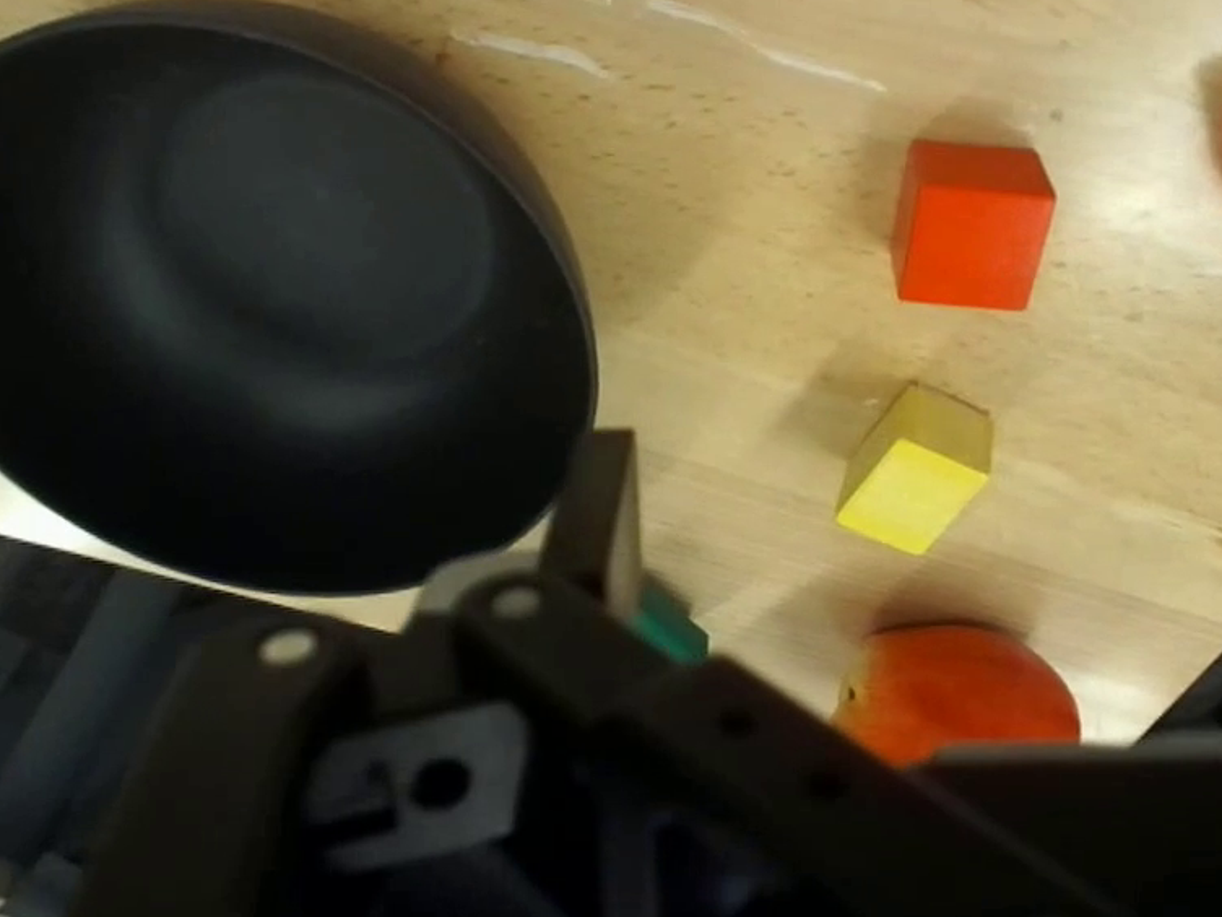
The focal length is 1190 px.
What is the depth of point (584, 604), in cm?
11.3
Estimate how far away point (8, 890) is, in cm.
83.6
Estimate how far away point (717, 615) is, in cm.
44.6
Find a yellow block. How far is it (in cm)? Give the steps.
Position in the image: (922, 459)
Opposite edges: (874, 536), (963, 402)
Size in pixels = sqrt((963 - 874)**2 + (536 - 402)**2) = 161 px
Actual size ~ 5.2 cm
Distance from the camera = focal length * actual size / size in pixels = 1190 * 5.2 / 161 = 38.4 cm
